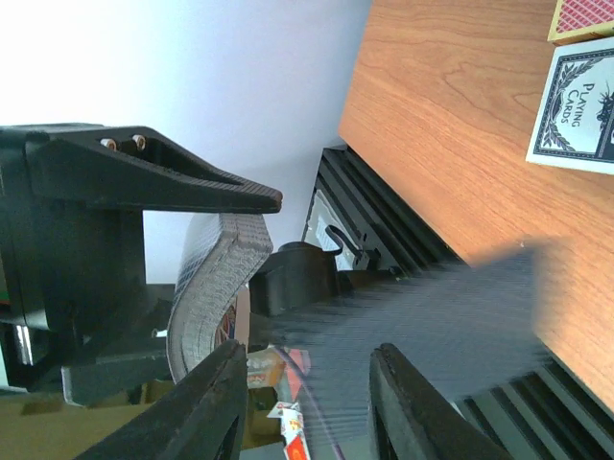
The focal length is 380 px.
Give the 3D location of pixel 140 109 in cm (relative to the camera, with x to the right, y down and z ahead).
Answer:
(-22.1, -15.8, 49.4)

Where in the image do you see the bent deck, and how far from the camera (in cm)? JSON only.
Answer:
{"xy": [205, 278], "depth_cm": 10.0}

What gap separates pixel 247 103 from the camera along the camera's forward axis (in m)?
0.525

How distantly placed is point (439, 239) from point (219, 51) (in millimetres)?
363

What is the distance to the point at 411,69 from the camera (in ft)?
1.224

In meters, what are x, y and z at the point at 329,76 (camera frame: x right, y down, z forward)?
(0.031, -0.217, 0.531)

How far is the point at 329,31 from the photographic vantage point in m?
0.499

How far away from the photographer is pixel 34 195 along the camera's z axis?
120mm

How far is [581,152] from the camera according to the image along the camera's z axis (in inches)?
7.53

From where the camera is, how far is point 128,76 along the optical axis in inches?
18.43

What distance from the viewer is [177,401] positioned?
6.0cm

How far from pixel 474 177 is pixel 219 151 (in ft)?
1.246

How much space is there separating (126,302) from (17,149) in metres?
0.085

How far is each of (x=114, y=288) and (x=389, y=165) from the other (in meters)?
0.305

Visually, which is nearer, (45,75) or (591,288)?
(591,288)

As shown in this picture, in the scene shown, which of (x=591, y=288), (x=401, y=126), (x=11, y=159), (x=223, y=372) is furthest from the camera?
(x=401, y=126)

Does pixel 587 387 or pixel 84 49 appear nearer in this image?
pixel 587 387

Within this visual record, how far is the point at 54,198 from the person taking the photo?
0.128 m
